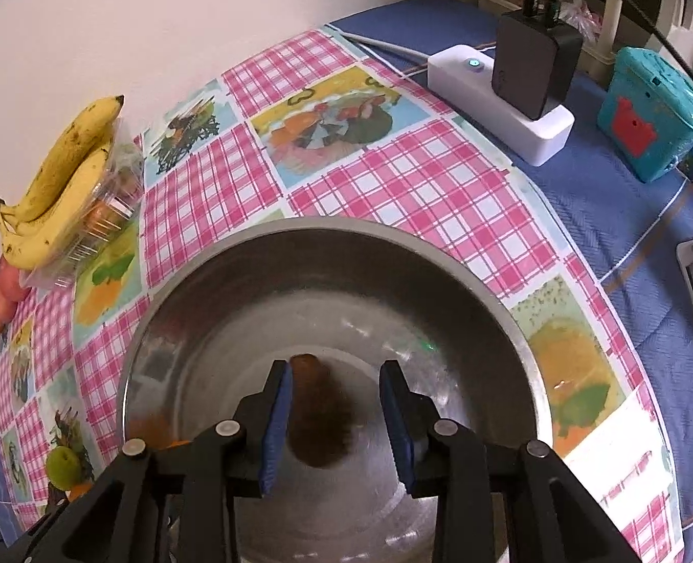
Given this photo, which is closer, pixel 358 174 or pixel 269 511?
pixel 269 511

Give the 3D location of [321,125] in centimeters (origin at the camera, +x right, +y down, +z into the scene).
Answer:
(-1.8, -12.0, 22.1)

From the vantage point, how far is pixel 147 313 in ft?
0.543

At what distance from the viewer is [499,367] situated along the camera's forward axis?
0.416 ft

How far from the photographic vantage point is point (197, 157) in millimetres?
256

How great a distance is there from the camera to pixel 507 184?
0.553 feet

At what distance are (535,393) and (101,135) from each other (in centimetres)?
37.9

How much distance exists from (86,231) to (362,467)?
0.307 meters

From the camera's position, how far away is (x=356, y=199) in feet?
0.615

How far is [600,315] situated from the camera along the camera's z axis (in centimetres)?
13.9

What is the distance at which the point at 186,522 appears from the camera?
0.042 metres

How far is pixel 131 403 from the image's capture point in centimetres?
15.3

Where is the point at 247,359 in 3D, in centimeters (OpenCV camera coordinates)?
(-5.9, 4.6, 17.7)

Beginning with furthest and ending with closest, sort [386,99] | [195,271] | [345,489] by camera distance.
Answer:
[386,99]
[195,271]
[345,489]

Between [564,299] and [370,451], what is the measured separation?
0.137 m

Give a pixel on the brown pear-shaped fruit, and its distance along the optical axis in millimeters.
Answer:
[319,413], 159 millimeters

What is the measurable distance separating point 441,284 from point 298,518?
15.1 cm

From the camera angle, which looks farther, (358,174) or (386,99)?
(386,99)
